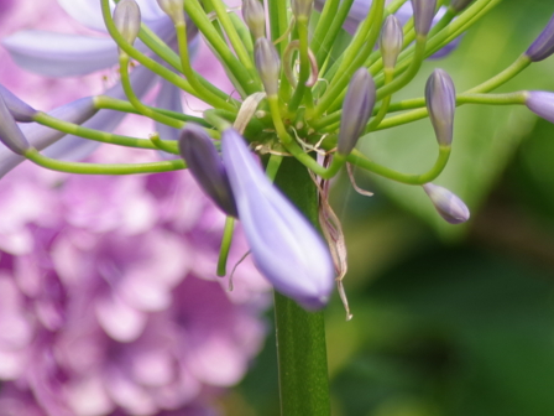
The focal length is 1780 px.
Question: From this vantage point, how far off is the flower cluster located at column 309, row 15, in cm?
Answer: It's about 25.0cm away.

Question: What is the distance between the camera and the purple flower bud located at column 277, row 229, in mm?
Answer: It's roughly 224mm from the lens.

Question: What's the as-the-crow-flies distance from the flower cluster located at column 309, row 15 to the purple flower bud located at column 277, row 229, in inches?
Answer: Around 1.5in, point to point.

